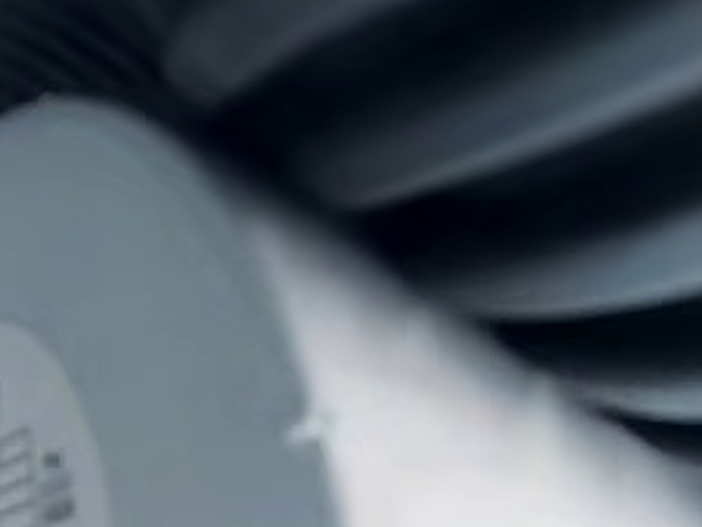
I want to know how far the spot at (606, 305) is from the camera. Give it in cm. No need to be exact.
6 cm
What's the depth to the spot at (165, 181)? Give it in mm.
62 mm
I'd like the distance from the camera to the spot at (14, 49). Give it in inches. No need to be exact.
3 in
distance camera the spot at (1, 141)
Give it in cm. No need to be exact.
8 cm
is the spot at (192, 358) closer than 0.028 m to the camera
no
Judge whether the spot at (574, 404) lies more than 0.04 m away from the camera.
yes
